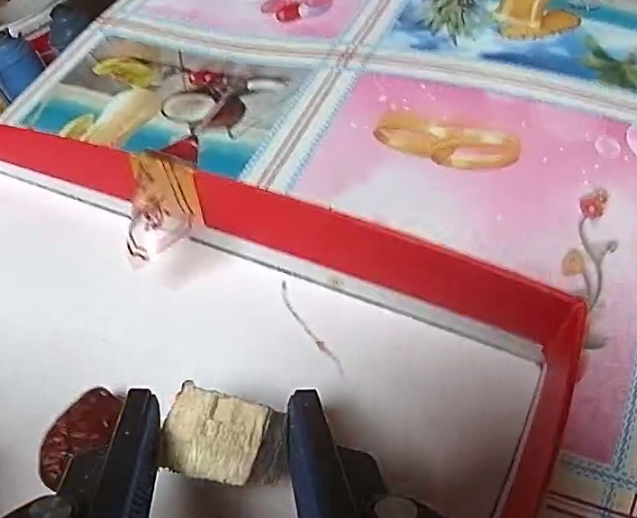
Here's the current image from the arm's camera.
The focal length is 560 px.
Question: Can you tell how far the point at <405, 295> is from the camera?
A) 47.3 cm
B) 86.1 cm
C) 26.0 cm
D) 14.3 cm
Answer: D)

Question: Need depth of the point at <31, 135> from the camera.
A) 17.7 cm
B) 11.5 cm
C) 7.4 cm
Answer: A)

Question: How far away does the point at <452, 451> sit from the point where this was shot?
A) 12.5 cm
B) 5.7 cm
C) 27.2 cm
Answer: A)

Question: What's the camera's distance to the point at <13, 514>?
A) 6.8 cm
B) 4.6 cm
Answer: A)

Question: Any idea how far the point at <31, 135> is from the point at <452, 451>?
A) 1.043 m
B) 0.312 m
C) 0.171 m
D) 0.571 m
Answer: C)

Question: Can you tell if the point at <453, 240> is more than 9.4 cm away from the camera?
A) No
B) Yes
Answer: B)

